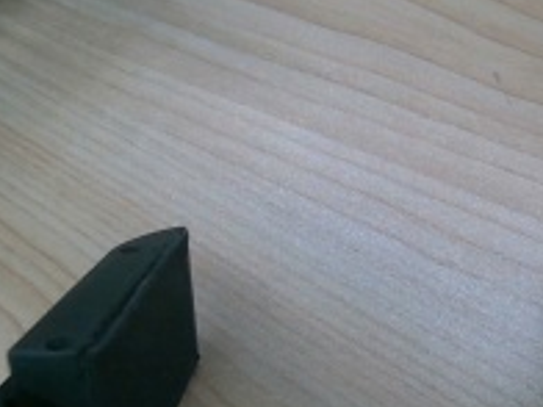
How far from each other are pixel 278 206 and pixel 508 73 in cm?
7.1

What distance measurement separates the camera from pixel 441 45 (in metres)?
0.162

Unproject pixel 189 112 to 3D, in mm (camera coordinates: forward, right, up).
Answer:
(164, -21, 24)

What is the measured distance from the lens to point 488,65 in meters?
0.156

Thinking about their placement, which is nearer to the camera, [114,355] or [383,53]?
[114,355]

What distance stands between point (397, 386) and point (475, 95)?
0.078 metres

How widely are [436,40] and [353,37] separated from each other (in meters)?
0.023

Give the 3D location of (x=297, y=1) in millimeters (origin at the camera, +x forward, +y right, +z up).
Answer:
(177, 8, 59)

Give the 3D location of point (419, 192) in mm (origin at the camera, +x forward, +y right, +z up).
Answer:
(141, 36, 3)

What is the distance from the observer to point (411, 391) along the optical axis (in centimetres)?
12.0

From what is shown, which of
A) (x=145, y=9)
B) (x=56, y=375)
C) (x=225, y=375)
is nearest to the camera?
(x=56, y=375)

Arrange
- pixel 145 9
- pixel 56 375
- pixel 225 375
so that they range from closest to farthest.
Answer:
pixel 56 375 → pixel 225 375 → pixel 145 9

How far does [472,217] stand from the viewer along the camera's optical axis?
136 mm

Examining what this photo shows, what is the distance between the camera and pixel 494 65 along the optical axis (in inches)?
6.13

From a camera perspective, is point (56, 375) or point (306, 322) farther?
point (306, 322)

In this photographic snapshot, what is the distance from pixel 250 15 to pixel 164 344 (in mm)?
115

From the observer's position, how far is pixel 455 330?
12.4cm

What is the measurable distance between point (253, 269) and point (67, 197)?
52 mm

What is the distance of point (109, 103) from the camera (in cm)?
16.9

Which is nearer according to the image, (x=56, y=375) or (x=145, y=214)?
(x=56, y=375)

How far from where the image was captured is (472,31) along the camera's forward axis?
0.162 m

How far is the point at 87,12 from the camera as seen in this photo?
188 mm
